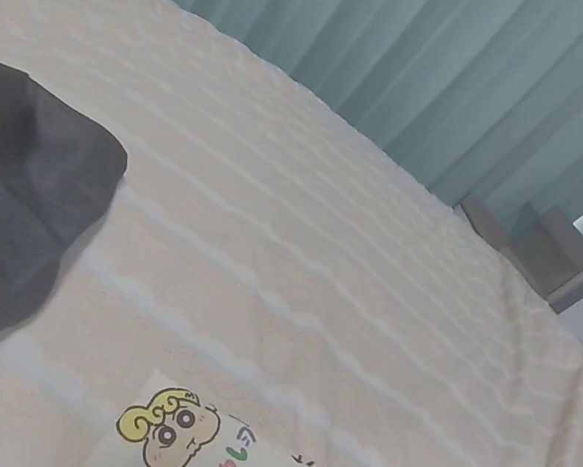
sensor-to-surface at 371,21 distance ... 117.1 centimeters.
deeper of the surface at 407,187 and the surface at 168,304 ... The surface at 407,187.
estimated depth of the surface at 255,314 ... 26.9 centimeters.
